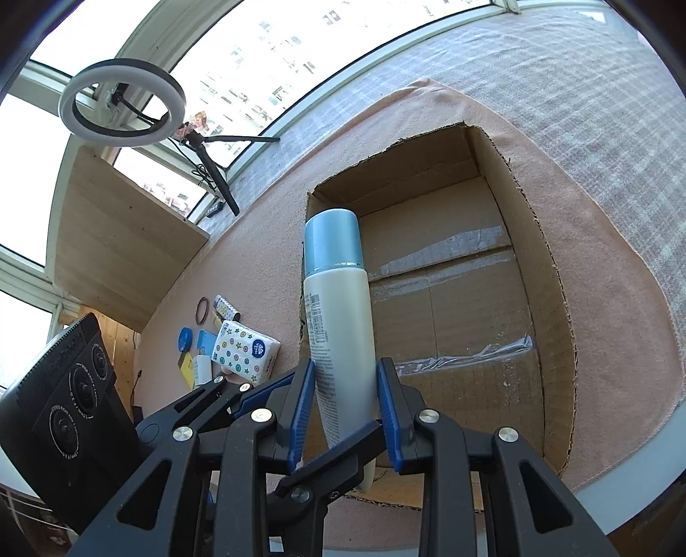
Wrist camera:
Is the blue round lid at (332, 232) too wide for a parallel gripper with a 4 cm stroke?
no
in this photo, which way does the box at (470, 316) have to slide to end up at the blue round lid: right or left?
left
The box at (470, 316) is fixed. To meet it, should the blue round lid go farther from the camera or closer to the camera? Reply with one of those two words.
farther
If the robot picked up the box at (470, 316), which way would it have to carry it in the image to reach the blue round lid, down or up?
up
